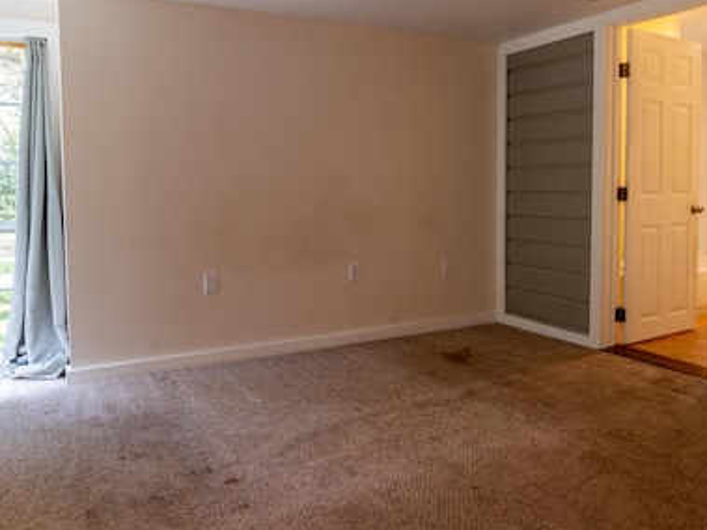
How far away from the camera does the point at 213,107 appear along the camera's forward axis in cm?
414

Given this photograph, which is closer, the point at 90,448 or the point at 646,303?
the point at 90,448

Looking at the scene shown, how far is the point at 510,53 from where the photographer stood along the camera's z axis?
483 cm

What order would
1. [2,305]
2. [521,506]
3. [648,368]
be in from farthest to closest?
[2,305] → [648,368] → [521,506]

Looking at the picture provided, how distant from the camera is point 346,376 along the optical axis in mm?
3843

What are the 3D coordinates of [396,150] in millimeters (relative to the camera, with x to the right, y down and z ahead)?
(336, -862, 4682)

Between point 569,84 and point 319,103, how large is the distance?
5.84 ft

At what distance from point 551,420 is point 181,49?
3.08m

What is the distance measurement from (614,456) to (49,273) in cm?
356

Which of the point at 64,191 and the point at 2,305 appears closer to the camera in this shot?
the point at 64,191

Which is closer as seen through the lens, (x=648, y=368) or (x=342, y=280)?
(x=648, y=368)

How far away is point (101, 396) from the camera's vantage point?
146 inches

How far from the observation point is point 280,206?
4.37 m

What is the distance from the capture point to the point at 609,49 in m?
3.92

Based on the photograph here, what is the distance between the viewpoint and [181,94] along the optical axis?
4.05m

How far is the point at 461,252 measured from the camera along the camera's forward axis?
5011 millimetres

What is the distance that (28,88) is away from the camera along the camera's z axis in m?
4.19

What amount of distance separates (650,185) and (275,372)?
279 centimetres

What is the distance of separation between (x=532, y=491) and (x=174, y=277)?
2662 mm

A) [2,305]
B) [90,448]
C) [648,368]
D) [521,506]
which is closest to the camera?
[521,506]

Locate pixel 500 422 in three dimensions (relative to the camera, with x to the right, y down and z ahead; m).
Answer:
(0.71, 0.75, 2.98)

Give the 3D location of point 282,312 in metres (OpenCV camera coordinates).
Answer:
(-0.46, 0.32, 4.43)

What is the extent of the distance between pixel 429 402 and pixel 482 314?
1.96m
